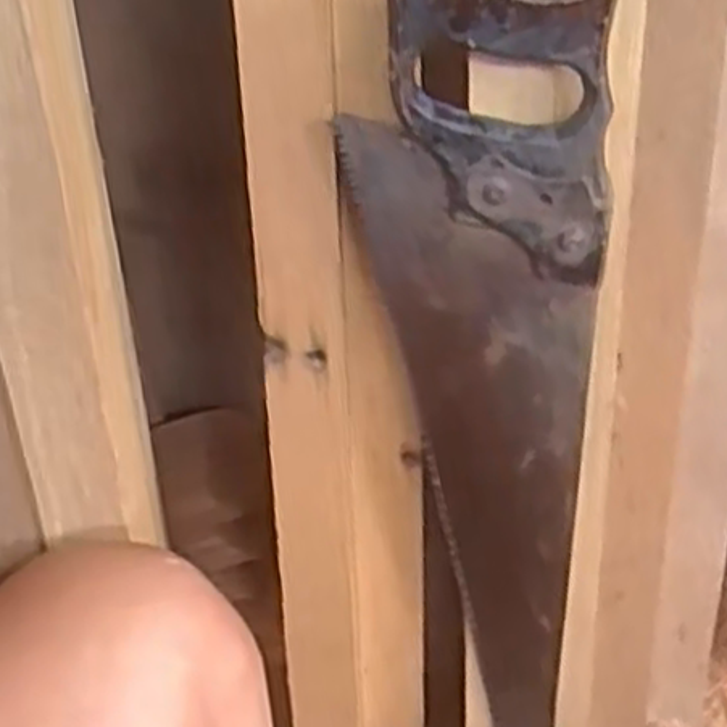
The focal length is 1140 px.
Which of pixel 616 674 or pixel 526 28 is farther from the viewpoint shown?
pixel 616 674

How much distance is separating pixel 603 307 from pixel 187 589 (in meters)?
0.214

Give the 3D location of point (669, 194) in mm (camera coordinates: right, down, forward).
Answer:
(140, -77, 505)

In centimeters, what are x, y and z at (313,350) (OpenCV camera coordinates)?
(-2.2, -0.6, 52.4)

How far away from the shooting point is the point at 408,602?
62.7 centimetres

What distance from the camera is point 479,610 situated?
0.616 metres

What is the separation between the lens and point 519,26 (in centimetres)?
42.3

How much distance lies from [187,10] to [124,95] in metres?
0.083

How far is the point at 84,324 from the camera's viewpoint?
0.459 metres

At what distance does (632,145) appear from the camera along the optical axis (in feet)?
1.617

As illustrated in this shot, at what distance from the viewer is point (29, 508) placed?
50.5 centimetres

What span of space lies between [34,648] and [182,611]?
55 mm

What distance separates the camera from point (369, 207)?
0.484m

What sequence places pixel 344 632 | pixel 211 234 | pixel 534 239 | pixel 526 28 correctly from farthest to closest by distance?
pixel 211 234 > pixel 344 632 > pixel 534 239 > pixel 526 28

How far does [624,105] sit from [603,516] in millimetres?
218

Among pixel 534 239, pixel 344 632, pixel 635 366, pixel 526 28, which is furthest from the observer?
pixel 344 632

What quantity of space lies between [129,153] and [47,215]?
1.118 ft

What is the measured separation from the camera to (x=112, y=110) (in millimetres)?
744

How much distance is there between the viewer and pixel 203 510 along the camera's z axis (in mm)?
720

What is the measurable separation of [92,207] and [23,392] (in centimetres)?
8.0

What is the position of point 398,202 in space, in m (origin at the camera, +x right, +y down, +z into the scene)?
(0.016, -0.069, 0.482)

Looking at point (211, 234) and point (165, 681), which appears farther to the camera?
point (211, 234)

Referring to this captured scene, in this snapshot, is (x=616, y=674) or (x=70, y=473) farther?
(x=616, y=674)
